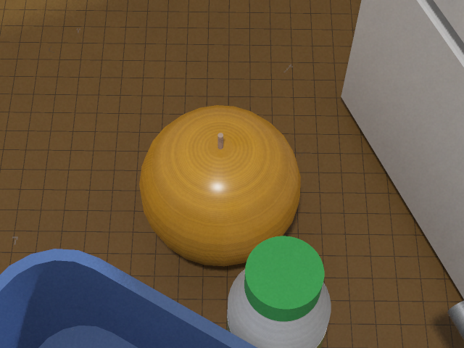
From the look of it, the bottle at column 280, row 296 is thirteen inches from the camera.
Depth comparison of the point at column 321, row 77 and the point at column 368, row 48: the farther is the point at column 321, row 77.
The straight-line distance between the point at column 58, row 155 and the bottle at column 280, row 296 is eight inches.
From the viewpoint of this photo, the point at column 42, row 240 is eighteen inches away.
Between the point at column 368, row 48 and the point at column 446, row 193, the distance is three inches.
